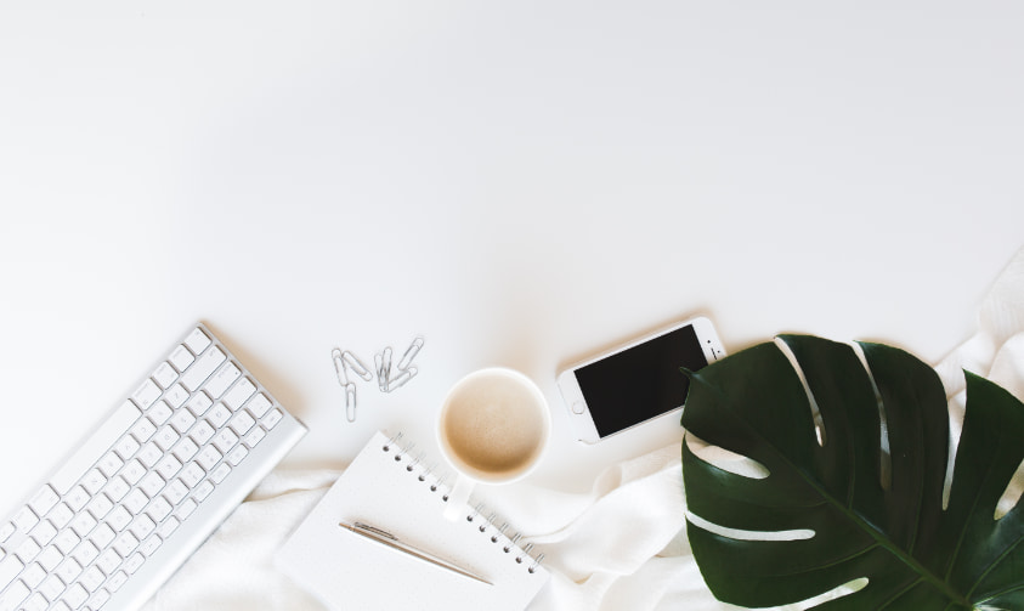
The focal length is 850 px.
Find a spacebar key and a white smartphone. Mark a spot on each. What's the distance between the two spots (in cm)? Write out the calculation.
Spacebar key: at (95, 447), depth ≈ 66.9 cm
White smartphone: at (637, 379), depth ≈ 71.2 cm
Gap across the image ≈ 43.7 cm
Depth gap = 71.2 − 66.9 = 4.3 cm
Straight-line distance = √(gap across the image² + depth gap²) = √(43.7² + 4.3²) = 43.9 cm
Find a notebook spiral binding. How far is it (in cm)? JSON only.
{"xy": [474, 514], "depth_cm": 69.5}
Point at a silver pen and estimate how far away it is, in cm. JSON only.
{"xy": [407, 548], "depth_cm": 68.4}
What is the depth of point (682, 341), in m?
0.712
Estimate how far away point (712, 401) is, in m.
0.683
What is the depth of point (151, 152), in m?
0.700
